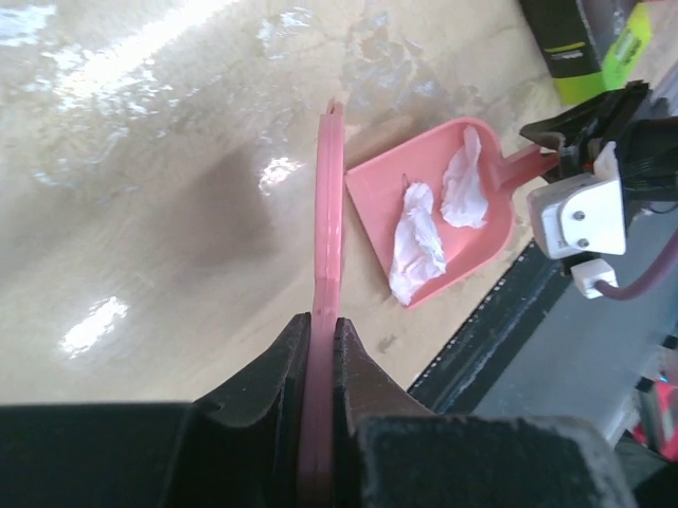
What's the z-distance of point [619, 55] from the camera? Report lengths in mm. I'd say 425 millimeters.
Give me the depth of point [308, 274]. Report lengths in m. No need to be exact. Estimated at 0.34 meters.
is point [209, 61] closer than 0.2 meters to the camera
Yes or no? no
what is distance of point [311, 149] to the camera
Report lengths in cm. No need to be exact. Around 31 centimeters.
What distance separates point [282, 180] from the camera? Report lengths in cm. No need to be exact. It's about 31 centimeters away.
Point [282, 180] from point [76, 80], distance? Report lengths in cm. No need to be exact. About 14 centimeters apart.
